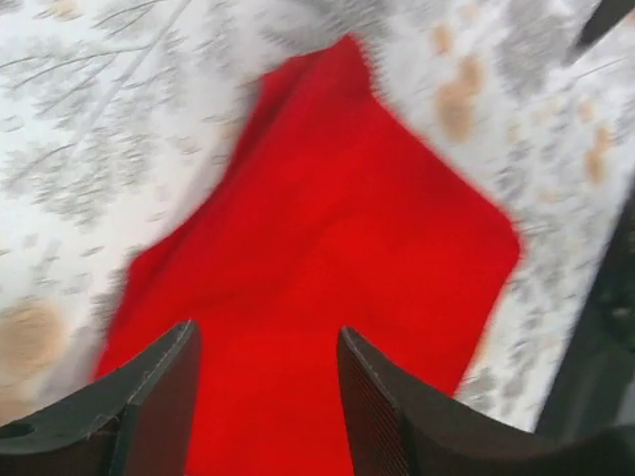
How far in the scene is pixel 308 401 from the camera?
27.7 centimetres

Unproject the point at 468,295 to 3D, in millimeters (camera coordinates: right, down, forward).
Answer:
(104, 40, 367)

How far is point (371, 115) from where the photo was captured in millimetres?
318

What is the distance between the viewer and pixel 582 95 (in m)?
0.547

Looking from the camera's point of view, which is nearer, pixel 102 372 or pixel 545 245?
pixel 102 372

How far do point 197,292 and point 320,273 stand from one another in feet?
0.248

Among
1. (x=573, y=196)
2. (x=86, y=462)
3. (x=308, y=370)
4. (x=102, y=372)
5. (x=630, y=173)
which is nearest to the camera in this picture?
(x=86, y=462)

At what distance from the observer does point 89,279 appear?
0.745 feet

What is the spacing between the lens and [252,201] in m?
0.264

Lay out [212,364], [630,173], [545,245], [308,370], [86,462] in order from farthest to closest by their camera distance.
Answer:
[630,173], [545,245], [308,370], [212,364], [86,462]

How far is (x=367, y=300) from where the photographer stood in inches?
12.18

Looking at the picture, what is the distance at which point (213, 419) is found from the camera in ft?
0.782

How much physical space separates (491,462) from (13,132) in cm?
23.3

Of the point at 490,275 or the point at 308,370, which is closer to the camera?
the point at 308,370

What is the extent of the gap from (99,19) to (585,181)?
1.542 ft

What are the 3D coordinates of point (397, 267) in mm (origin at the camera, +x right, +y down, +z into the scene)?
(49, 19, 326)

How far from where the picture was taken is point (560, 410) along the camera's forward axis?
1.540ft

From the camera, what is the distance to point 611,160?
1.890ft

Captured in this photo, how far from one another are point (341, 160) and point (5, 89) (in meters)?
0.172

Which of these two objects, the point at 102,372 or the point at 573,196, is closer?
the point at 102,372

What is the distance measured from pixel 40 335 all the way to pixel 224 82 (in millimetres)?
161

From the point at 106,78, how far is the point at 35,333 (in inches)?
4.84

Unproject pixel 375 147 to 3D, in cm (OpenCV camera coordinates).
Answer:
(3.4, -5.4, 32.0)
